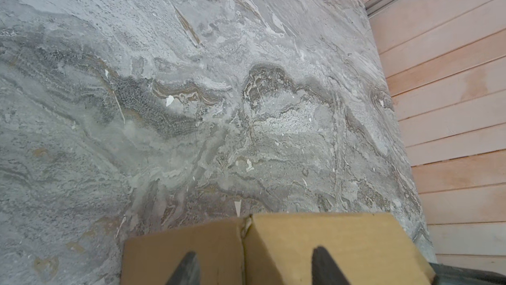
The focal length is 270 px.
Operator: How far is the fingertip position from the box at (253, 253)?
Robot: 0.025 metres
